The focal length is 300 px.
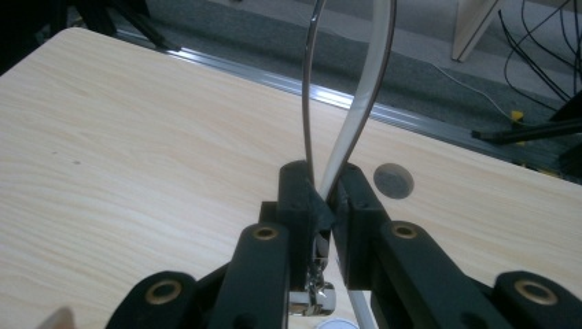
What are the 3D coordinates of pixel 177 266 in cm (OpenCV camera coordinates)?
(-11.4, 10.3, 29.9)

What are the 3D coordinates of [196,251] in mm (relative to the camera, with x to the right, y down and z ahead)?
(-97, 90, 308)

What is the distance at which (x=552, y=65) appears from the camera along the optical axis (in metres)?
1.46

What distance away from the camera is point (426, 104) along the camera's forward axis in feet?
4.24

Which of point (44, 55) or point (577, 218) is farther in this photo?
point (44, 55)

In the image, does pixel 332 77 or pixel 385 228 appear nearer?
pixel 385 228

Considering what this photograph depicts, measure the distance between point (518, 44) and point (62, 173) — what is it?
6.427ft

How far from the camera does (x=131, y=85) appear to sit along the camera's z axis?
41.5 centimetres

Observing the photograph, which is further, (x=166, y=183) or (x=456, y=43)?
(x=456, y=43)

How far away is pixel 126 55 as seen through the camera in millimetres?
446

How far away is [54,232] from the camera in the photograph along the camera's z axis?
30.9 cm

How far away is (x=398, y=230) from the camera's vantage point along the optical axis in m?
0.07

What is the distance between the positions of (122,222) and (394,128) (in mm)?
351

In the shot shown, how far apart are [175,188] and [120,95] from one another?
171 millimetres

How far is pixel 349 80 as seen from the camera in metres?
1.35

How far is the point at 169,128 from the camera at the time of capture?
383 millimetres

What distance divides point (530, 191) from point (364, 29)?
136.2 centimetres

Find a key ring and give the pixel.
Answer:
(350, 88)
